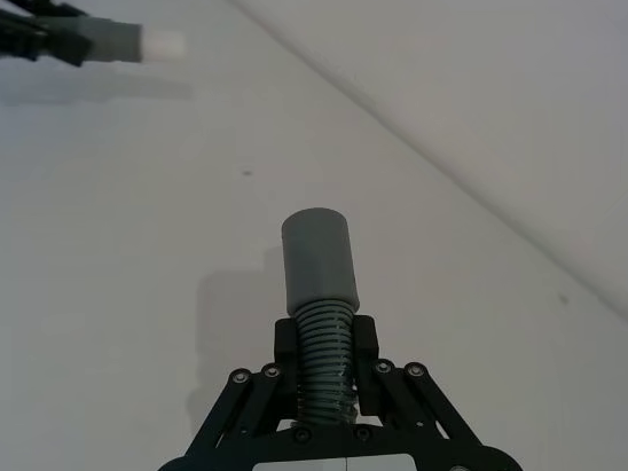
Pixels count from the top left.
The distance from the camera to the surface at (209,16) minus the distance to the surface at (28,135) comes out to 12.8cm.
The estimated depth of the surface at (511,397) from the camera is 29.2cm.
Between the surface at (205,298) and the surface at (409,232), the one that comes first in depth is the surface at (205,298).
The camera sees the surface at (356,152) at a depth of 36.7cm.
